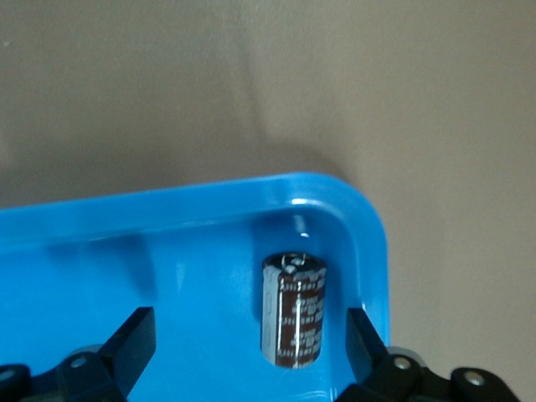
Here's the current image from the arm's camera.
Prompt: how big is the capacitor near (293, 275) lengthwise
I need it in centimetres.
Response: Around 5.3 cm, longest side.

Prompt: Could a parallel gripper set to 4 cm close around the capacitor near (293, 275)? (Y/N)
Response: Y

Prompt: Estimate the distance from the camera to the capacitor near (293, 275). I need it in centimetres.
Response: It's about 13.9 cm away.

